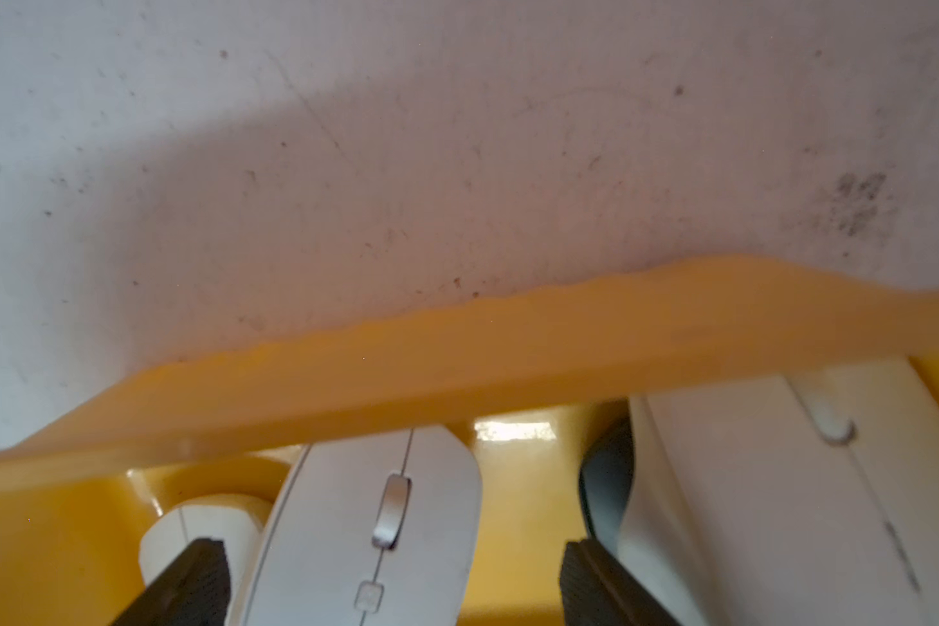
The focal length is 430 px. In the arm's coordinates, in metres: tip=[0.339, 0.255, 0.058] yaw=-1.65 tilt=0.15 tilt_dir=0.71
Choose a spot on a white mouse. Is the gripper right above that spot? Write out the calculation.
White mouse: pixel (357, 581)
Spot straight below the gripper: (421, 501)
Offset right in the picture ≈ -0.014 m
Offset up in the picture ≈ -0.012 m
Picture right, in the arm's axes = (cos(yaw), sin(yaw)) = (cos(-1.65), sin(-1.65)) = (-0.079, -0.997)
Picture up, in the arm's axes = (-sin(yaw), cos(yaw)) = (0.997, -0.079)
Move = offset right × picture right + offset up × picture up = -0.014 × (-0.079, -0.997) + (-0.012) × (0.997, -0.079) = (-0.011, 0.015) m
Target = tip + move = (0.339, 0.255) + (-0.011, 0.015) = (0.328, 0.270) m
Length of the move = √((-0.011)² + 0.015²) = 0.019 m
Lined up (within 0.02 m)? 0.019 < 0.02, so yes
